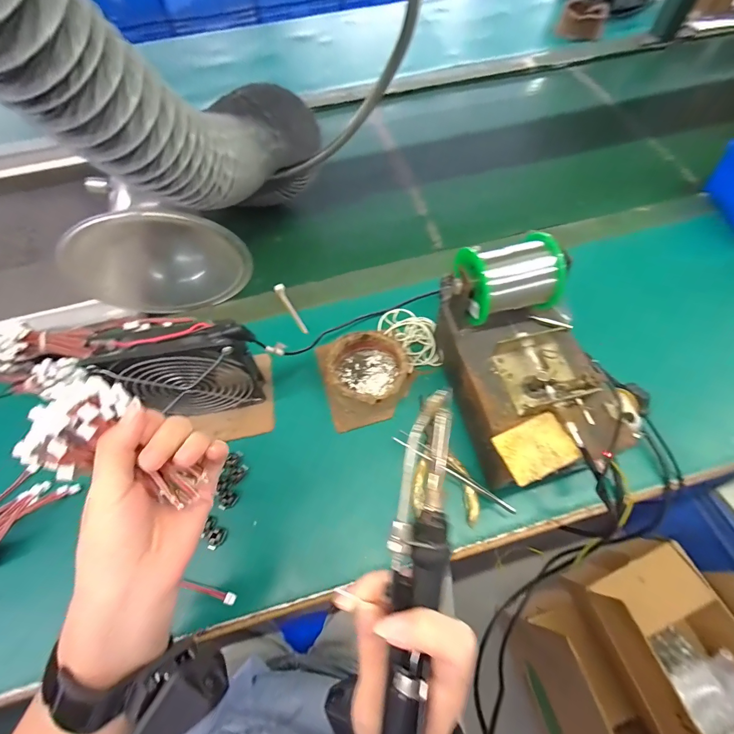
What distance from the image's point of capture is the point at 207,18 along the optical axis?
189.1 cm

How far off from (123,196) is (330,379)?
0.947 feet

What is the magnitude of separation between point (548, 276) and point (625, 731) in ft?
3.410

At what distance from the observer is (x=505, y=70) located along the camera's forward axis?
730 mm

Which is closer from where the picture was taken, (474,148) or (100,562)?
(100,562)

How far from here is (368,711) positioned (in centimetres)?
18.0

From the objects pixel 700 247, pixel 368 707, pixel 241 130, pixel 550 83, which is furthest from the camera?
pixel 550 83

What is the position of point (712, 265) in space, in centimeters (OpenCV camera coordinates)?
(46.0, -13.6, 48.5)

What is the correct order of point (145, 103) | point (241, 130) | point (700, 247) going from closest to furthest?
point (145, 103), point (241, 130), point (700, 247)

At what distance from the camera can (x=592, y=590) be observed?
2.062 feet

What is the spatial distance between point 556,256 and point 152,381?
14.52 inches

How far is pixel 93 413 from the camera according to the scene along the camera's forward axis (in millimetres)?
211

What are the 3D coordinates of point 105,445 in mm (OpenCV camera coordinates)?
(-147, 44, 205)

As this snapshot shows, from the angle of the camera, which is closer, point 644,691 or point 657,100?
point 644,691

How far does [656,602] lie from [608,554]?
11.9cm

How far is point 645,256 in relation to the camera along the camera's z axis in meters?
0.531

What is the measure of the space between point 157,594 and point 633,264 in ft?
2.210

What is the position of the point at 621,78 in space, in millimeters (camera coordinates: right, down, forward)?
(633, -716, 905)

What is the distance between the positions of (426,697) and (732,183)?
0.705 m

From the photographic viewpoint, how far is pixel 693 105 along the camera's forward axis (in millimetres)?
718

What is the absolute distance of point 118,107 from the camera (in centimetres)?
24.5

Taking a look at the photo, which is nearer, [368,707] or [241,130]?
[368,707]

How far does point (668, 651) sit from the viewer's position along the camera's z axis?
2.174ft
